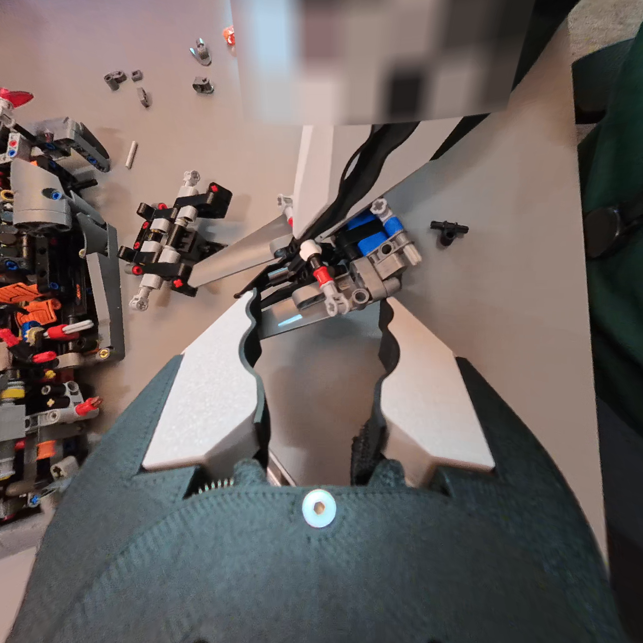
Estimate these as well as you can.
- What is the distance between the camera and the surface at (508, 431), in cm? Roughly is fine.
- 7 centimetres
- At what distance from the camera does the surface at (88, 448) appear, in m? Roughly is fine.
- 0.17 metres
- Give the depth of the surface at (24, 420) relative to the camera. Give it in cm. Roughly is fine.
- 14 centimetres
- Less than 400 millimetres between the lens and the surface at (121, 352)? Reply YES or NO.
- YES
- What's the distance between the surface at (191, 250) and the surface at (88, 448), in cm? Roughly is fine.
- 14 centimetres
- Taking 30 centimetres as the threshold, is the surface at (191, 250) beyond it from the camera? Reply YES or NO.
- NO
